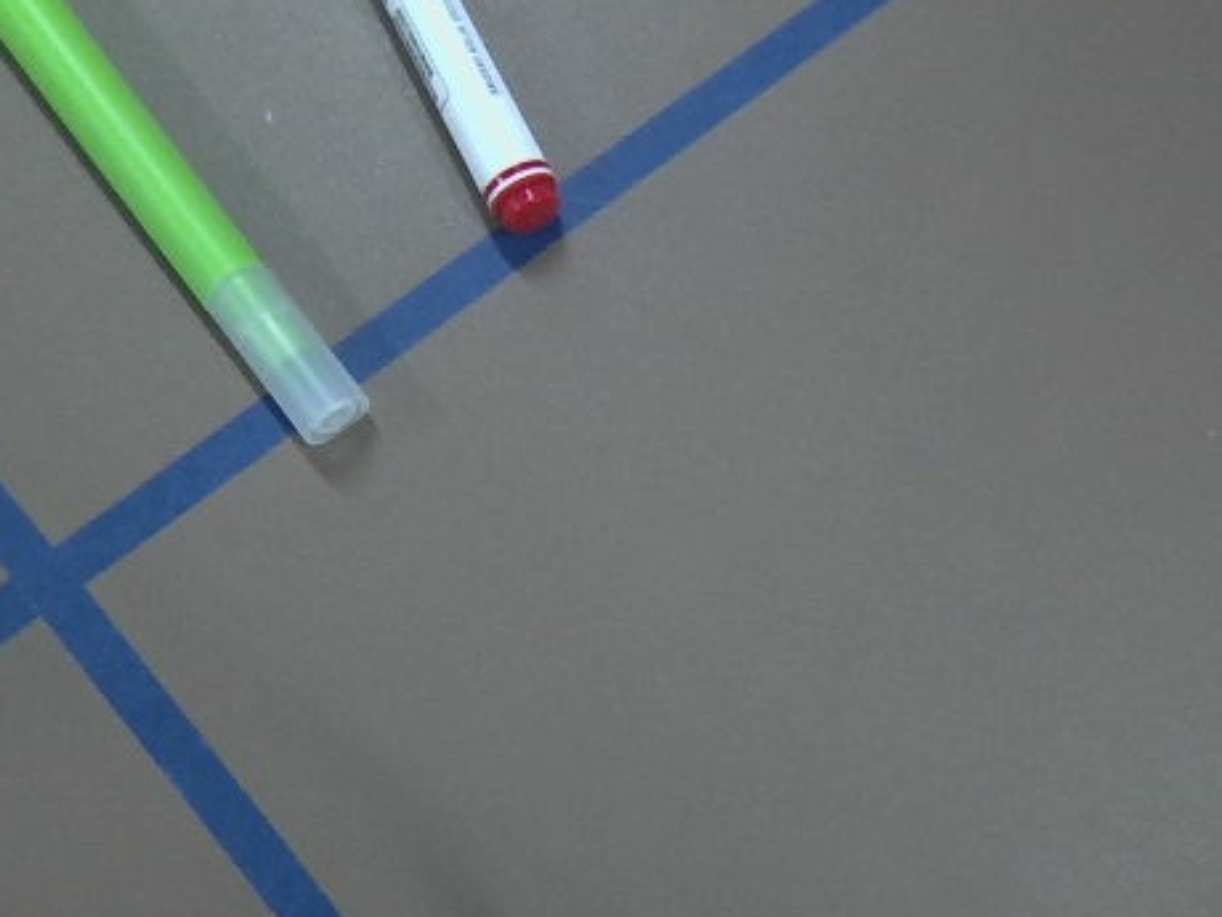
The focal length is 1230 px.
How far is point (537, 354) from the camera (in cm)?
26.6
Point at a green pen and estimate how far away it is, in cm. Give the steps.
Position in the image: (245, 309)
Edge pixels: (133, 212), (192, 167)
Size in pixels = √((192 - 133)² + (212 - 167)²) = 74 px
Actual size ≈ 1.5 cm
Distance = focal length · actual size / size in pixels = 1230 · 1.5 / 74 = 24.9 cm
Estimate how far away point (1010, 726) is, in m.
0.265
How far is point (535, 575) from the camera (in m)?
0.259
